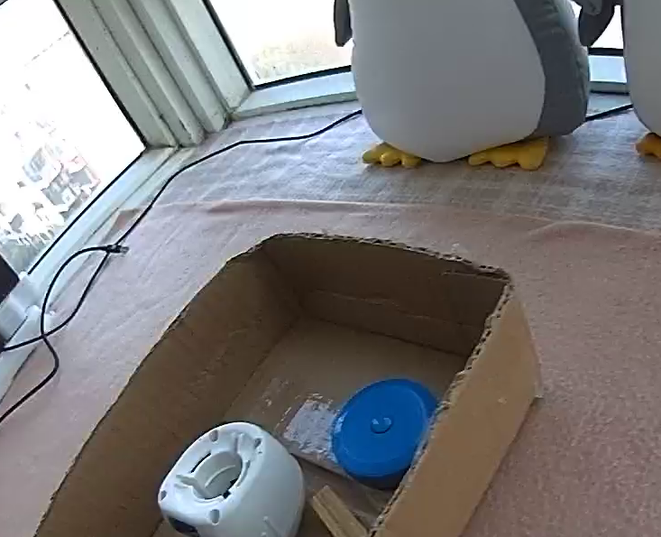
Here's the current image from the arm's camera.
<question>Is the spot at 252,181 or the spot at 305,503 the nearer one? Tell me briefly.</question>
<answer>The spot at 305,503, it seems.</answer>
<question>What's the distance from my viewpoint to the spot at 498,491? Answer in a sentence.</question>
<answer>That's 20.4 cm.</answer>
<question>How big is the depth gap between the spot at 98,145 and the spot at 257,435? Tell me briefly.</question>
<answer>Estimated 47.2 cm.</answer>
